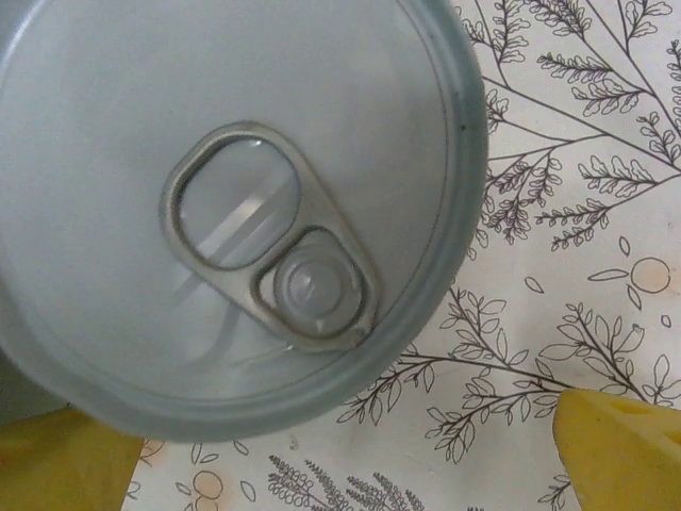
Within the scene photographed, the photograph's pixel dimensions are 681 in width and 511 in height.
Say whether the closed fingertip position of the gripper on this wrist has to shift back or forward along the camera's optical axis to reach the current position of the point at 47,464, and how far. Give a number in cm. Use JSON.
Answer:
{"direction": "back", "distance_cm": 2.9}

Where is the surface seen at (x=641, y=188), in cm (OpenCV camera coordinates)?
(7.4, -1.7, 10.3)

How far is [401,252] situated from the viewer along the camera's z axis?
0.11 meters

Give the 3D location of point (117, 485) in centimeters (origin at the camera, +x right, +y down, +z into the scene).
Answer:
(-4.6, 4.7, 8.4)

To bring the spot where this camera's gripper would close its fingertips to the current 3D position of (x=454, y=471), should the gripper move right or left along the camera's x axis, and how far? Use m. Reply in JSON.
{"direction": "right", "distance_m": 0.028}

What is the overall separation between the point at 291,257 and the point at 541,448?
8.0cm

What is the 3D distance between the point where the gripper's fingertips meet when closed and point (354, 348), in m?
0.02

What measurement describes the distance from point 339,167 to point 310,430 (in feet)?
0.23

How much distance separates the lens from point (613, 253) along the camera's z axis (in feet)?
0.34

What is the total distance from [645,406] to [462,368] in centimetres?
3.9

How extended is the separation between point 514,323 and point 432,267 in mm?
25

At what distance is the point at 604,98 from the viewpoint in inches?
4.11

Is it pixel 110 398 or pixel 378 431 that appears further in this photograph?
pixel 378 431

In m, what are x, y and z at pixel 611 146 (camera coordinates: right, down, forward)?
(0.068, -0.027, 0.104)

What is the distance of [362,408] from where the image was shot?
11.1cm

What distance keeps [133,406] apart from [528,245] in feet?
0.33

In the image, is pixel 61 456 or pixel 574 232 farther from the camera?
pixel 574 232

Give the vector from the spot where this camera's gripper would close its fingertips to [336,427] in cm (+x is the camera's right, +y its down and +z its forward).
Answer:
(-0.3, 1.1, 1.9)

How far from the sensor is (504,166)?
107 mm

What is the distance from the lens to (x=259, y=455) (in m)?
0.12

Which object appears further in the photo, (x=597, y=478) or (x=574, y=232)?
(x=574, y=232)

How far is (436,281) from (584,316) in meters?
0.04

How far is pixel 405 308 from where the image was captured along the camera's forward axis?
0.347ft

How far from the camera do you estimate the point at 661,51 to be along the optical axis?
0.10 meters

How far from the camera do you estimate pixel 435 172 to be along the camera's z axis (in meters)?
0.11
